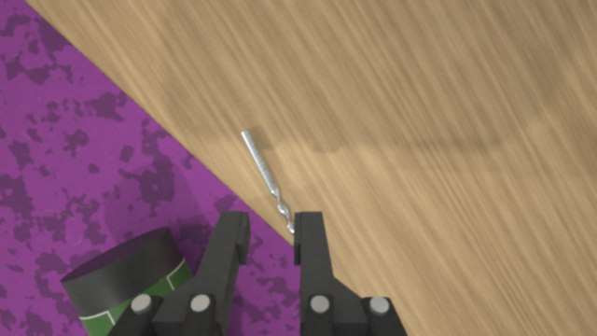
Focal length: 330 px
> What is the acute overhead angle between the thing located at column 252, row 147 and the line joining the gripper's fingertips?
64 degrees.
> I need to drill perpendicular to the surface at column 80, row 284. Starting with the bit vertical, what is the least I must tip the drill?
6 degrees.
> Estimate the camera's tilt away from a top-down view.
10 degrees.
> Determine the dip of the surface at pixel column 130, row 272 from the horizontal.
38 degrees.
